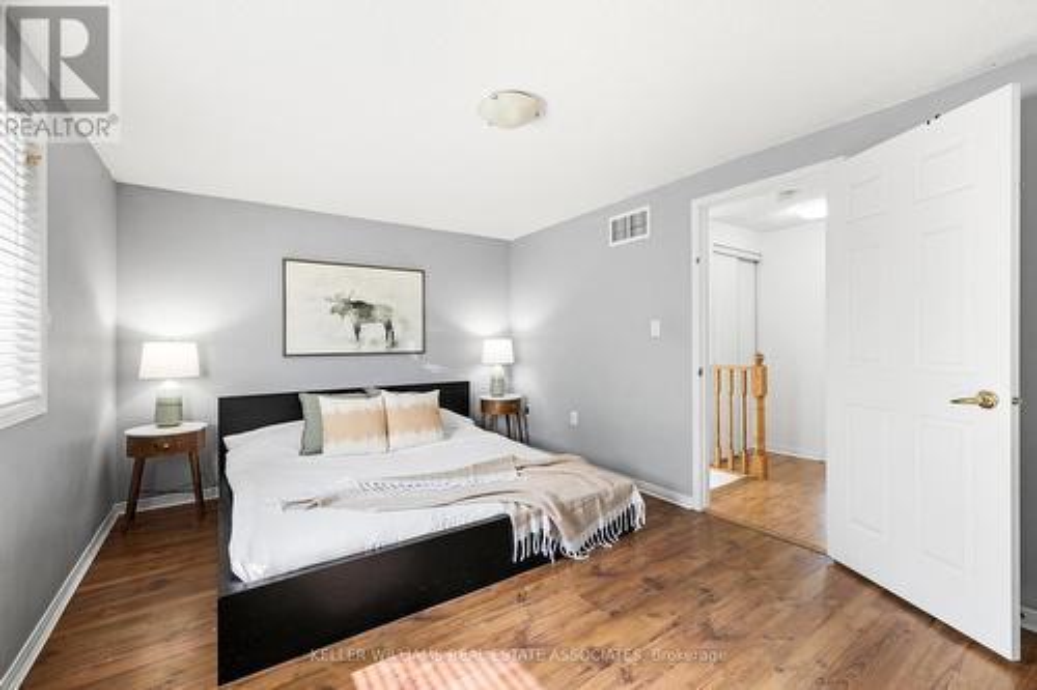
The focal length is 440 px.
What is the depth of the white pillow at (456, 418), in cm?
370.2
